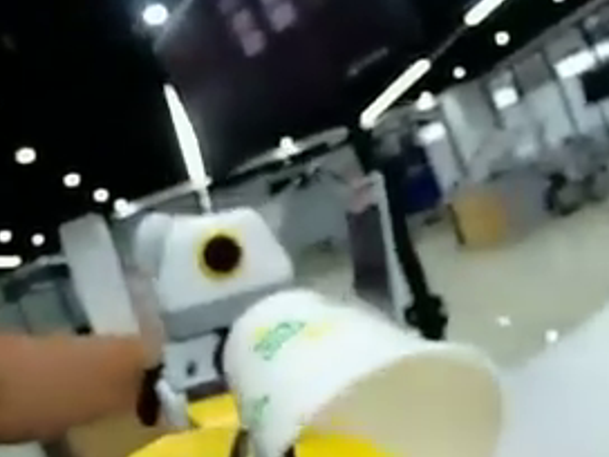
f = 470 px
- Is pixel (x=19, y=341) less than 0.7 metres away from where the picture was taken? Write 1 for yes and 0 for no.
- 1
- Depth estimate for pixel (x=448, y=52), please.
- 5.49 metres.
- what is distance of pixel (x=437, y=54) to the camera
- 5.48 metres.
